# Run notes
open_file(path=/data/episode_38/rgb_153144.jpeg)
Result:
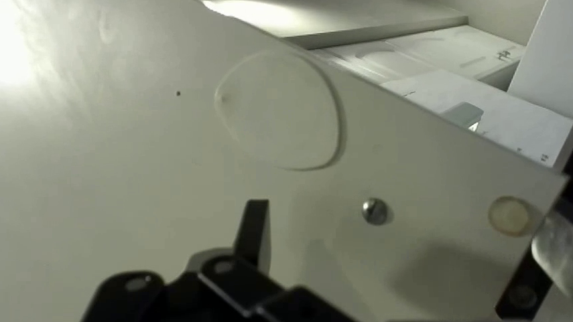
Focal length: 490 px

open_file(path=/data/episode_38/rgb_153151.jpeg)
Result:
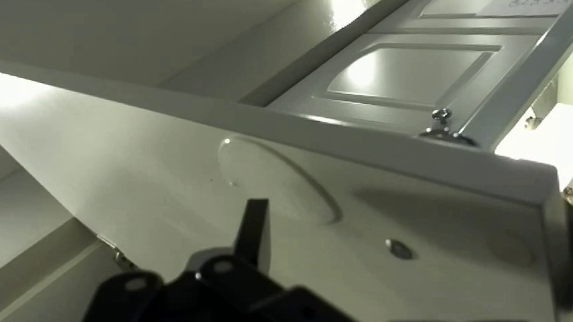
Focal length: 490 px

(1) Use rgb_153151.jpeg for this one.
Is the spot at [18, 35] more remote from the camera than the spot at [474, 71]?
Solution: yes
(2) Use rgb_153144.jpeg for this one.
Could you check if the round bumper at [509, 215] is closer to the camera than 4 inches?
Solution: no
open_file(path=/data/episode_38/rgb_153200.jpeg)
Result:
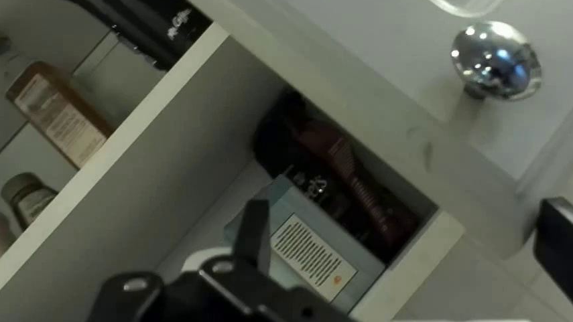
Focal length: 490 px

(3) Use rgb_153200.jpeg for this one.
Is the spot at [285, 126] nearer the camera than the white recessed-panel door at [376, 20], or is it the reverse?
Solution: the white recessed-panel door at [376, 20]
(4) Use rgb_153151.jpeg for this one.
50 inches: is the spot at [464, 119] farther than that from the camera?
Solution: no
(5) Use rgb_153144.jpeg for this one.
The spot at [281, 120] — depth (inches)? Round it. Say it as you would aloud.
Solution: seven inches
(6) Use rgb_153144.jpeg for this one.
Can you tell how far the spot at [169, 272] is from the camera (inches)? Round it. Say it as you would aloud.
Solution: eight inches
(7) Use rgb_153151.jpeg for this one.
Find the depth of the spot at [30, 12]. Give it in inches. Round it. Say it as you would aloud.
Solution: forty inches
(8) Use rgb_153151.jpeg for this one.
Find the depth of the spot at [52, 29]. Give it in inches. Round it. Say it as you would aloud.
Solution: forty-two inches
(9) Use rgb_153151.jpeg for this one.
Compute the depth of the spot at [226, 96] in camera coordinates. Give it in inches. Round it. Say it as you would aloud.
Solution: forty-one inches
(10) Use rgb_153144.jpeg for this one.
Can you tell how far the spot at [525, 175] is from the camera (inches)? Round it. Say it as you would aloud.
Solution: five inches
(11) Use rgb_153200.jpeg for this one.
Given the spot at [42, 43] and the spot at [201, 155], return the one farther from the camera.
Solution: the spot at [42, 43]
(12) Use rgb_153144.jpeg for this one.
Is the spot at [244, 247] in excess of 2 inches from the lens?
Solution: yes
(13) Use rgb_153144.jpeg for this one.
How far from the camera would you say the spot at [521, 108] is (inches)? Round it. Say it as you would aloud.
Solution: forty-nine inches
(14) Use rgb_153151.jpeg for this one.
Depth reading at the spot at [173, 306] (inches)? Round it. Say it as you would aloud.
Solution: four inches
